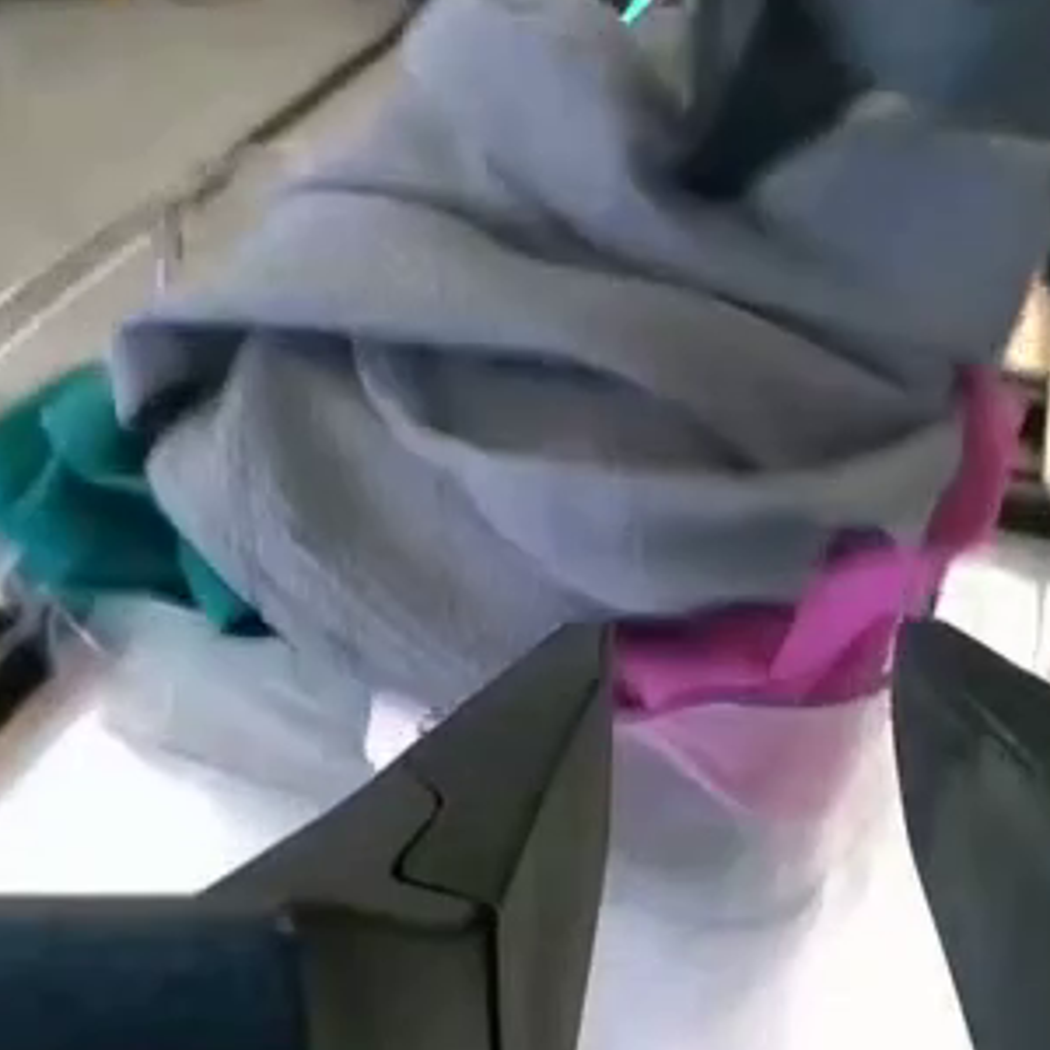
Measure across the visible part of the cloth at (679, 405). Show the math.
True span ≈ 13.9 cm
Opposite edges: (236, 256), (935, 492)
Span in pixels = √((935 − 236)² + (492 − 256)²) = 738 px
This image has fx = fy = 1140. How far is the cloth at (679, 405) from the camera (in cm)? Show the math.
Distance = focal length × true span / span in pixels = 1140 × 13.9 / 738 = 21.5 cm
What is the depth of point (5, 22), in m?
3.14
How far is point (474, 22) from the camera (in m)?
0.21
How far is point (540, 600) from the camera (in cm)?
19.7
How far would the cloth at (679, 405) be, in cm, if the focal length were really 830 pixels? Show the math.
Distance = focal length × true span / span in pixels = 830 × 13.9 / 738 = 15.6 cm
